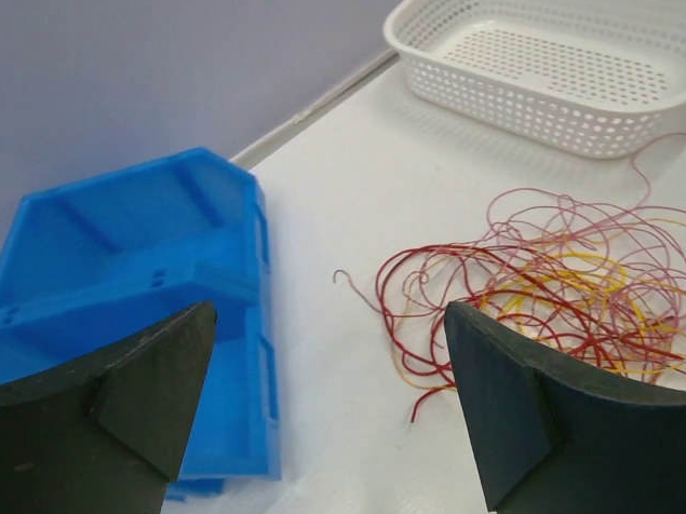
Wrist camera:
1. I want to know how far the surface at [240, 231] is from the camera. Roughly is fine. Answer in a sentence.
The camera is 20 in from the surface at [240, 231].
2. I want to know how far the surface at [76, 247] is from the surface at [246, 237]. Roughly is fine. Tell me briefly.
Around 8 in, point to point.
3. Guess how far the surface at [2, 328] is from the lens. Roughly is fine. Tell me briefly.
Roughly 14 in.
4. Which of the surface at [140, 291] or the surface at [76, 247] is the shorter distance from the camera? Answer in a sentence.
Pretty sure it's the surface at [140, 291].
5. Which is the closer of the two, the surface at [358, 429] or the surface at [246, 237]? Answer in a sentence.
That would be the surface at [358, 429].
